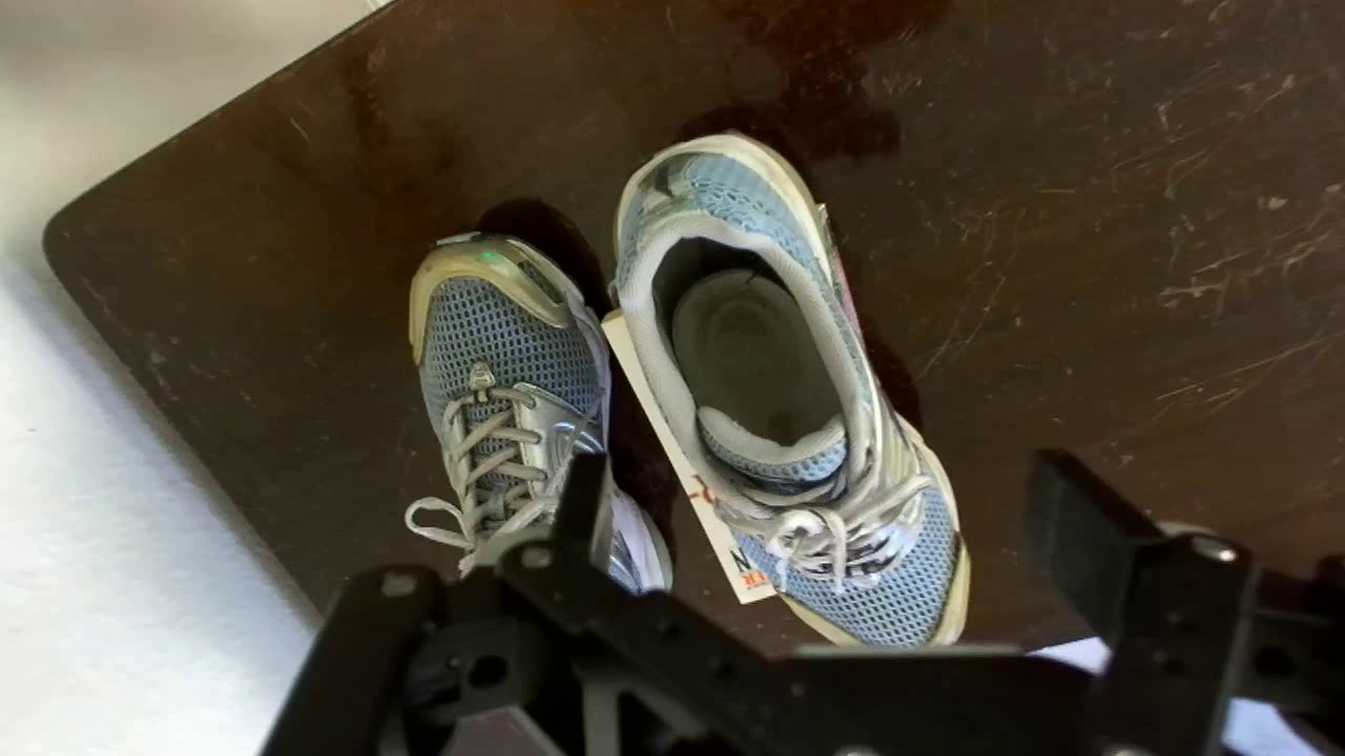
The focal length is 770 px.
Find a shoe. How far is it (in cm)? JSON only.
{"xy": [820, 468], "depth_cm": 26.7}
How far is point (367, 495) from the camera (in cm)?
50.3
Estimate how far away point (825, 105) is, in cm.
36.5
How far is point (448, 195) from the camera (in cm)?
40.9
